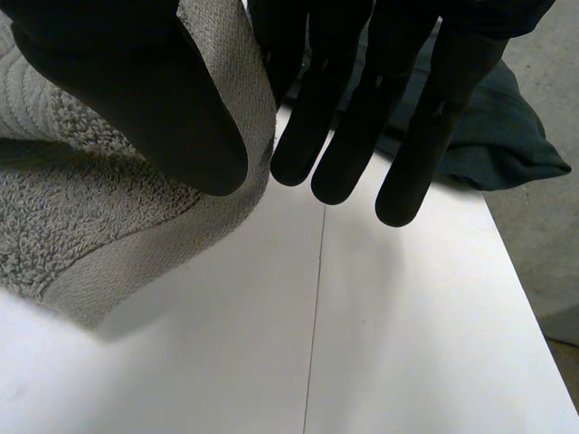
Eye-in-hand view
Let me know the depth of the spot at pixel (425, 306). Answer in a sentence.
Its depth is about 17.9 centimetres.
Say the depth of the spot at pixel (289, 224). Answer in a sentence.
The spot at pixel (289, 224) sits about 18.7 centimetres away.
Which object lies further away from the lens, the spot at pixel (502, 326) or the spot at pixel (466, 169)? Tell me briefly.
The spot at pixel (466, 169), I'd say.
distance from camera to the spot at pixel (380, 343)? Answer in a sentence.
Its depth is about 15.8 centimetres.
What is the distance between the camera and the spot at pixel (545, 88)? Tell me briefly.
Somewhere near 62.8 centimetres.
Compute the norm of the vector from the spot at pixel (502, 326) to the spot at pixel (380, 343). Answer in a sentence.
It's about 7.8 centimetres.
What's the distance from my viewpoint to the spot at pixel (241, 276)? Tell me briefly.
15.9 centimetres.
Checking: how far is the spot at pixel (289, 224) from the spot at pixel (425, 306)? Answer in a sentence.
I'd say 8.0 centimetres.
